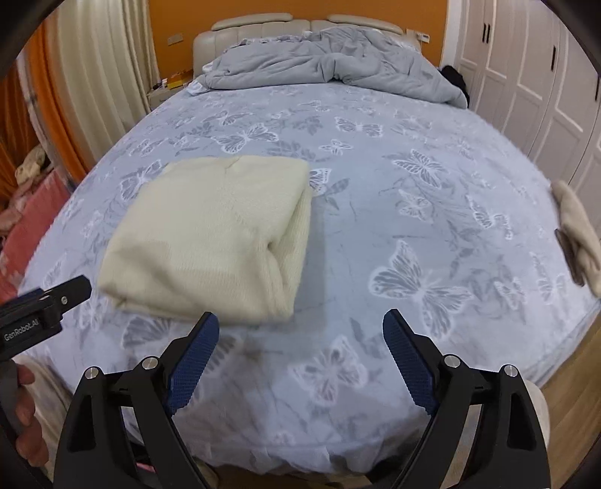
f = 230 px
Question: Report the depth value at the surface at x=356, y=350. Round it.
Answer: ~20cm

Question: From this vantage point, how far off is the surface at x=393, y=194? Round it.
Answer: ~34cm

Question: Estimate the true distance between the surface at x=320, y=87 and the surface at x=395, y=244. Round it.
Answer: ~86cm

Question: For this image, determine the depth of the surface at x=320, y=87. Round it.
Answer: ~80cm

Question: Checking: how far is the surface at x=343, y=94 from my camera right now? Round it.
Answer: ~73cm

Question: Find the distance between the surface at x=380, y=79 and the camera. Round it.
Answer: ~81cm

